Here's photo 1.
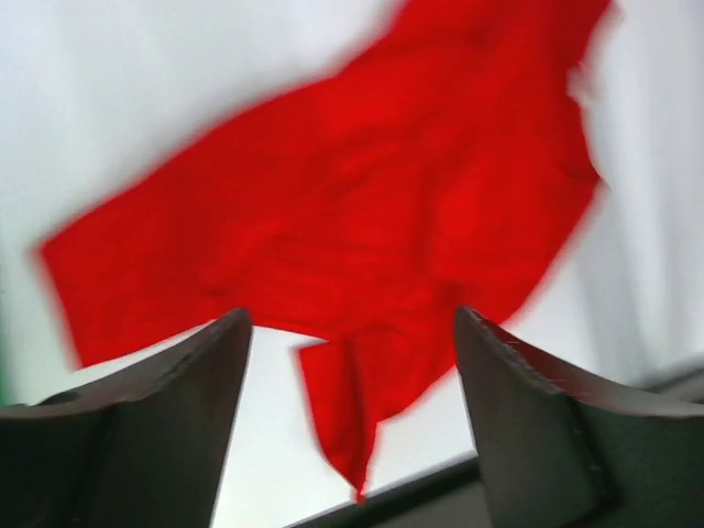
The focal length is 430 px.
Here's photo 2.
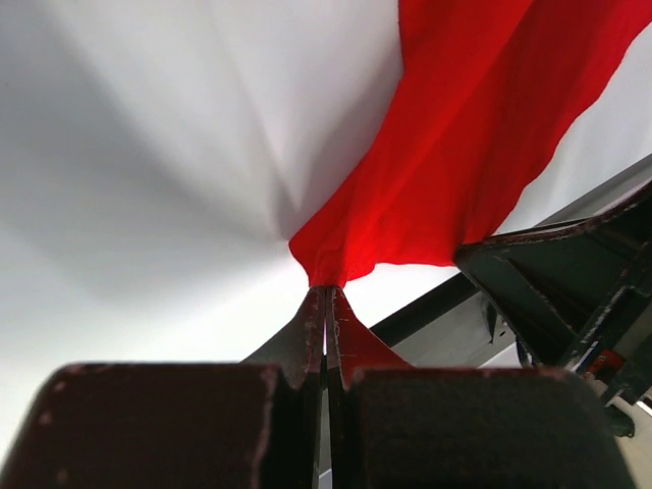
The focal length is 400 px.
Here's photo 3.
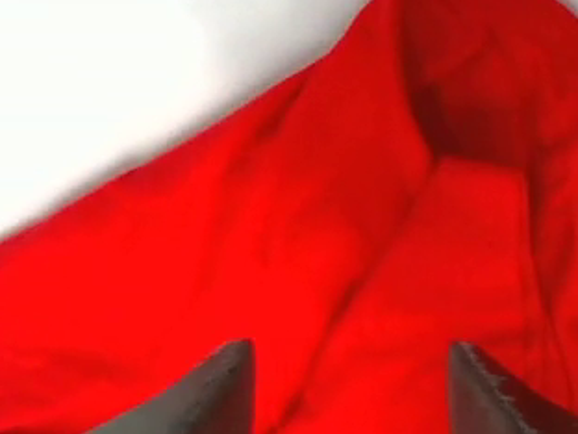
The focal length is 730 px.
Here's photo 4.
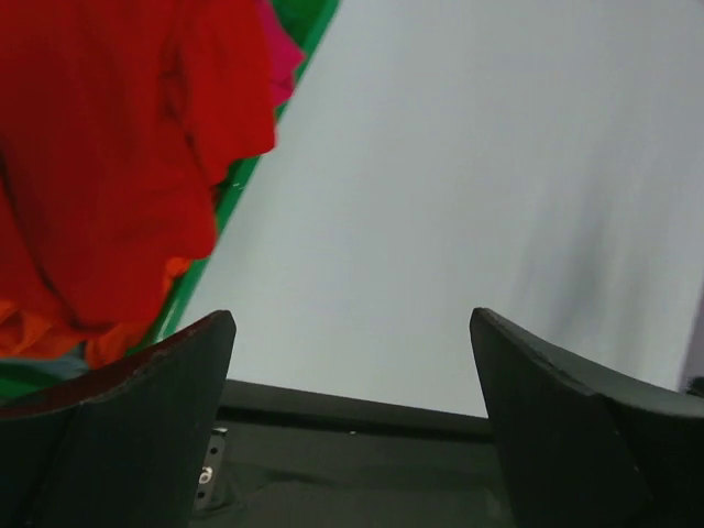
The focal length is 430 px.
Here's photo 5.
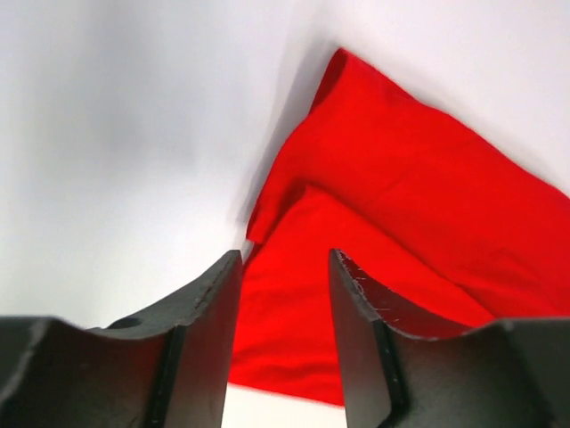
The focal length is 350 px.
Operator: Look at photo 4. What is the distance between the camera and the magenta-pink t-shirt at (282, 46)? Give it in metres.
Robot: 0.281 m
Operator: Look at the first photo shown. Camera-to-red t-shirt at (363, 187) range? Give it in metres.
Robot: 0.375 m
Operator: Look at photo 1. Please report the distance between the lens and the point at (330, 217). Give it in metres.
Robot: 0.370 m
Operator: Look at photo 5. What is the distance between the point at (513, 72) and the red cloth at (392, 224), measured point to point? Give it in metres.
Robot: 0.139 m
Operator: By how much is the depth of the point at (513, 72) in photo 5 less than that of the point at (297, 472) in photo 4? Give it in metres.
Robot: 0.174 m
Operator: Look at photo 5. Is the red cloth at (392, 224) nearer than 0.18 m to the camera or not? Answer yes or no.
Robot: no
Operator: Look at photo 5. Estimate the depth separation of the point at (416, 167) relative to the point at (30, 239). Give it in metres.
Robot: 0.055 m
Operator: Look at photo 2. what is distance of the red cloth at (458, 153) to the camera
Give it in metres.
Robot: 0.178 m
